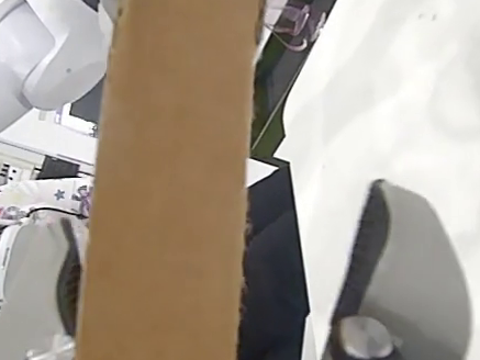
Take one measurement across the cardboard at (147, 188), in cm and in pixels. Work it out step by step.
Physical size ≈ 2.2 cm
Opposite edges: (95, 187), (245, 192)
Size in the image = √((245 - 95)² + (192 - 187)²) = 150 px
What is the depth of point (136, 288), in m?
0.073
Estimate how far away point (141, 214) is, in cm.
7.4
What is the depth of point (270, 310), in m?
0.835
